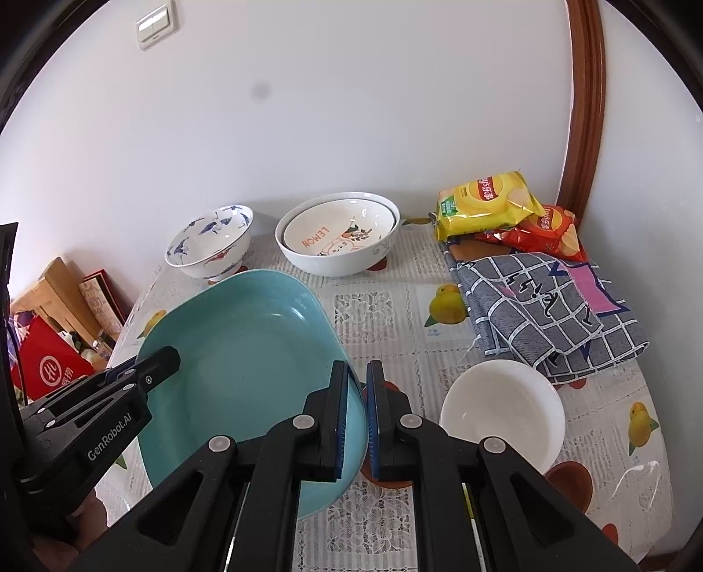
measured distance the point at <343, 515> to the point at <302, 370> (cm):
16.8
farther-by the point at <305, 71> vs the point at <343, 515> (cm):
12.6
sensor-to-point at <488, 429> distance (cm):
23.0
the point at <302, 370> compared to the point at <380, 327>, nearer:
point at <302, 370>
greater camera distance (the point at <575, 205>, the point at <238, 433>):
point at <575, 205>
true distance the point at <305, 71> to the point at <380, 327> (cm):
42.8
